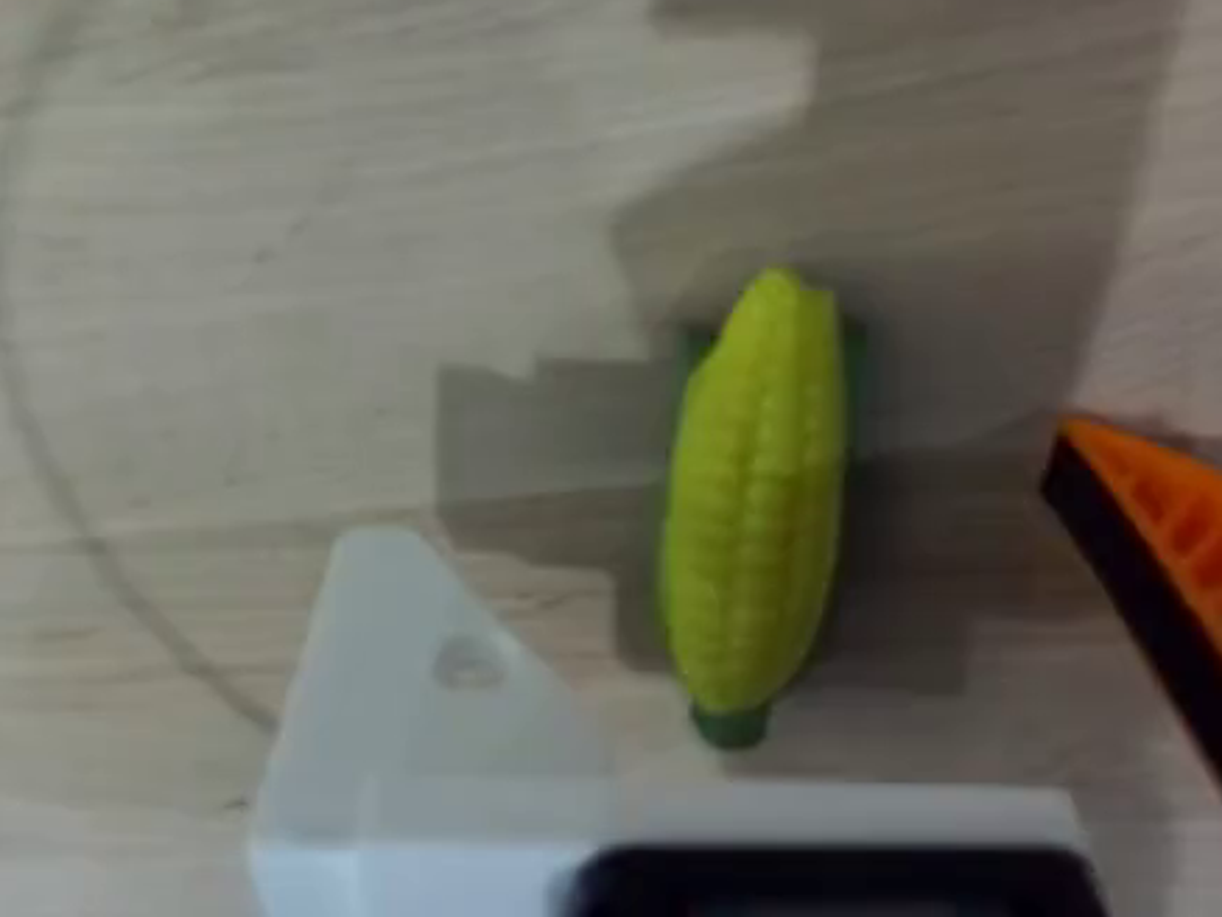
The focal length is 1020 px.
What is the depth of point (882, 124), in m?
0.183
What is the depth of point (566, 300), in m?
0.202
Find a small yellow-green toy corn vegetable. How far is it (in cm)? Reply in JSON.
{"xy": [759, 504], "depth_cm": 17.8}
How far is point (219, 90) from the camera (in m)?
0.198
